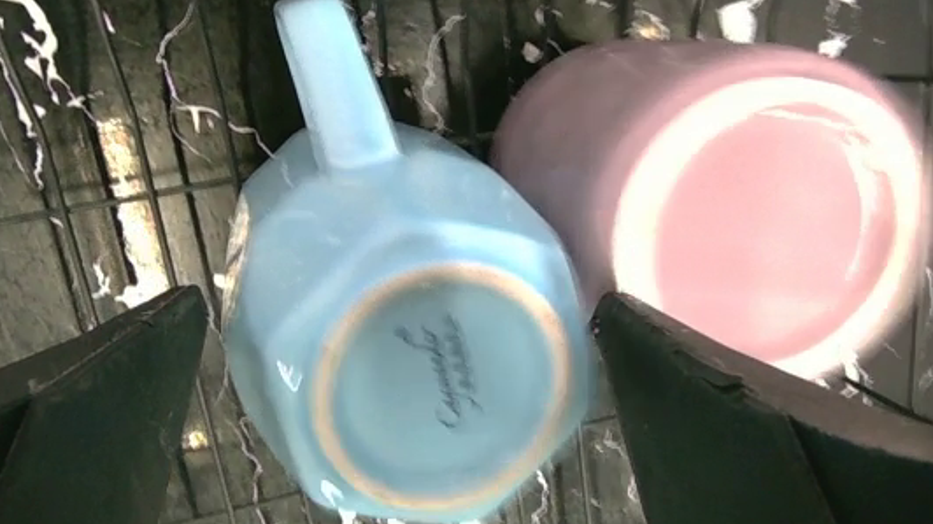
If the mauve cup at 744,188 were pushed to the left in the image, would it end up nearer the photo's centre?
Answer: yes
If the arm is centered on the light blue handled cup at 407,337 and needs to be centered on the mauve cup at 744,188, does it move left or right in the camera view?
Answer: right
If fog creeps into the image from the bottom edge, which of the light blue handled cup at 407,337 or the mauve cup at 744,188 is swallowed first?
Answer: the light blue handled cup
